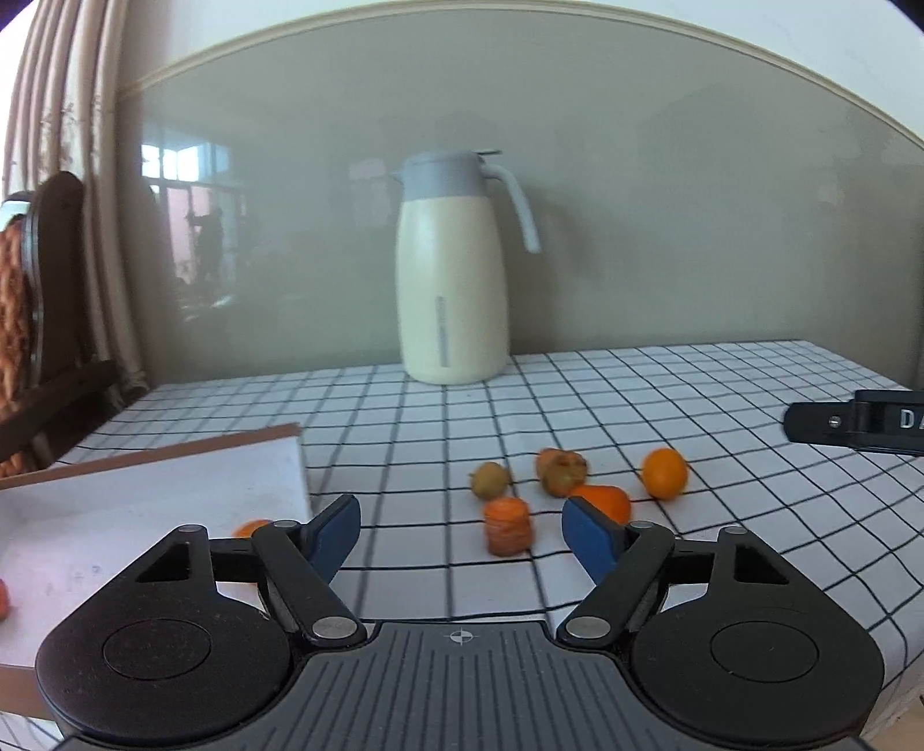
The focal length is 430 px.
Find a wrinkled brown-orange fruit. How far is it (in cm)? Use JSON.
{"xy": [559, 471], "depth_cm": 27.5}
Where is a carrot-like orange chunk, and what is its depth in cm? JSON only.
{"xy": [509, 524], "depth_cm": 23.3}
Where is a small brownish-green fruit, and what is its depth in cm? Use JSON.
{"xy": [490, 480], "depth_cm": 28.1}
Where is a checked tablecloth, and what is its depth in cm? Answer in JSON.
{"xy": [664, 405], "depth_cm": 41.5}
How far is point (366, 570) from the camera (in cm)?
23.1
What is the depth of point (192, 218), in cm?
54.4
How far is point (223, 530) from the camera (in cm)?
25.6
